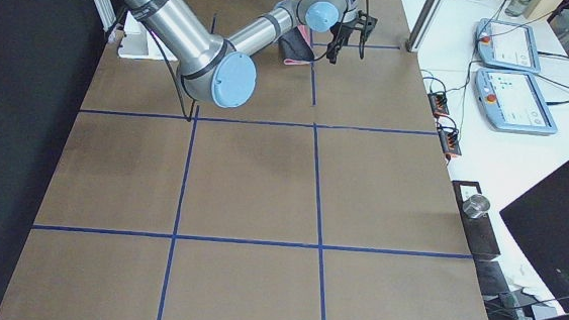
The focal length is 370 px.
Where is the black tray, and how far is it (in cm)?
(479, 231), 106.9 cm
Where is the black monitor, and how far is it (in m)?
(538, 220), 0.882 m
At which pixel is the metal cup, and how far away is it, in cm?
(473, 207), 107.9 cm
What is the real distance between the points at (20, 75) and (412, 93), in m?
1.261
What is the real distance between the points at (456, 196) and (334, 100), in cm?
47.9
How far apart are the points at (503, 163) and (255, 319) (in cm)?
99.9
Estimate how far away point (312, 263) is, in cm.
98.1
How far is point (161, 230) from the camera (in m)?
1.031
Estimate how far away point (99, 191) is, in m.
1.099
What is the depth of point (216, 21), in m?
1.547
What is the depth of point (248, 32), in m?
0.981
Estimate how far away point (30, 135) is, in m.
1.158
